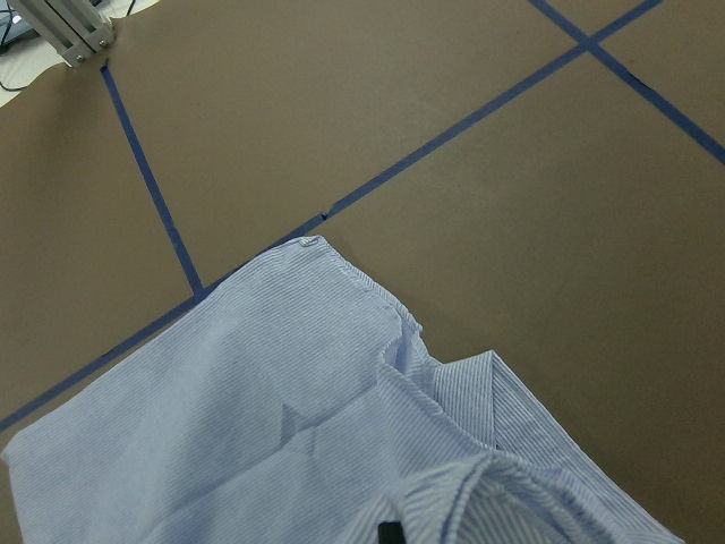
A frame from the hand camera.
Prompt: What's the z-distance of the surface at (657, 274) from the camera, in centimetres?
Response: about 35.2 centimetres

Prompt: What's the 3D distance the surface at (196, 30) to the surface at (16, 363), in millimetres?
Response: about 398 millimetres

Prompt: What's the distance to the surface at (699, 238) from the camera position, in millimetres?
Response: about 354 millimetres

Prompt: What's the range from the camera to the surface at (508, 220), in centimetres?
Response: about 39.7 centimetres

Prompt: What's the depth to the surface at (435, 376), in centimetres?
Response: about 35.4 centimetres

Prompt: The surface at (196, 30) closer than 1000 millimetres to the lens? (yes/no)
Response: yes

